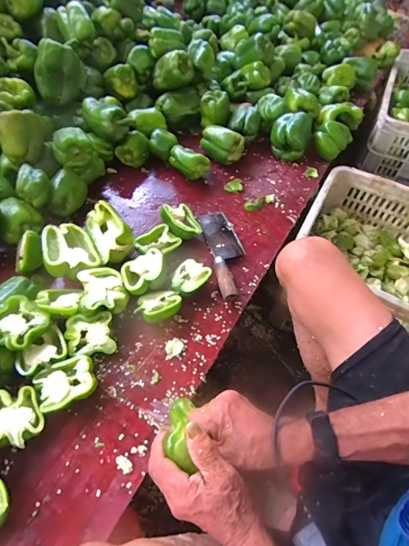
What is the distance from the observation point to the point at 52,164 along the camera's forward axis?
72.4 cm

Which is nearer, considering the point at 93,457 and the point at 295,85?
the point at 93,457

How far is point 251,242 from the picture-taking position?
0.709 m

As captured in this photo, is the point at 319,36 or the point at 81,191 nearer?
the point at 81,191

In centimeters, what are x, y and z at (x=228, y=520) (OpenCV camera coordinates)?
(2.4, 25.1, 33.2)

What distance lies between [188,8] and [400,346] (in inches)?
50.39

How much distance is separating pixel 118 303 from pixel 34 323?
13.1 centimetres

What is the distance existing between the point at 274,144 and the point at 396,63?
2.009 feet

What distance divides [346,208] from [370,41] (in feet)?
2.055

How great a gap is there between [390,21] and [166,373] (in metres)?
1.282

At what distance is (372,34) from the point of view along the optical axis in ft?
3.475

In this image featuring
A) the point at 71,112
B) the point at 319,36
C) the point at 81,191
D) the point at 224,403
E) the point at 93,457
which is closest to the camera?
the point at 224,403

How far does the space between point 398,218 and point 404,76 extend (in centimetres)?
59.7

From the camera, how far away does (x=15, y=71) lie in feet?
2.499

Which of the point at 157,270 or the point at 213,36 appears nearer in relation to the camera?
the point at 157,270

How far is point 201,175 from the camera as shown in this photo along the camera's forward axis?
0.789 metres

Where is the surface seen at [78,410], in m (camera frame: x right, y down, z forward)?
(-0.190, 0.208, 0.493)

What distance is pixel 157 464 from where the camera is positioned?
0.356m

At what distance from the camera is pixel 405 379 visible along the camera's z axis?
0.430m

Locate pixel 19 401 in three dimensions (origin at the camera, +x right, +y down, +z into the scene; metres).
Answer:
(-0.258, 0.179, 0.458)

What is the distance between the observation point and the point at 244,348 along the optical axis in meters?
0.865

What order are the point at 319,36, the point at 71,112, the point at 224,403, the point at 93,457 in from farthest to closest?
the point at 319,36 → the point at 71,112 → the point at 93,457 → the point at 224,403

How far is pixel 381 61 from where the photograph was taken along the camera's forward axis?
1034 mm
